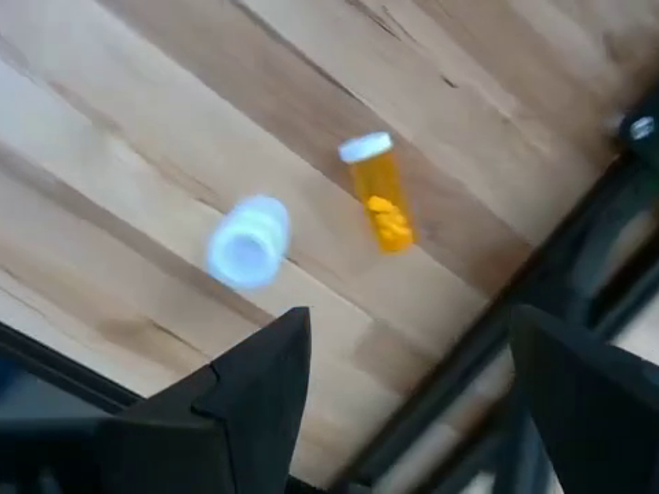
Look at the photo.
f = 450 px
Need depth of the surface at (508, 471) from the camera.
240 mm.
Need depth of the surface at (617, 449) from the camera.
63 mm.
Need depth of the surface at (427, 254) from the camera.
266 mm.
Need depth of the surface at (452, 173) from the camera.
251 mm.
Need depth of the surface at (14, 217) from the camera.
257 mm.
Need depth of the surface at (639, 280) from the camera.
249 mm.
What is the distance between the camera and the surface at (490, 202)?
256 mm.
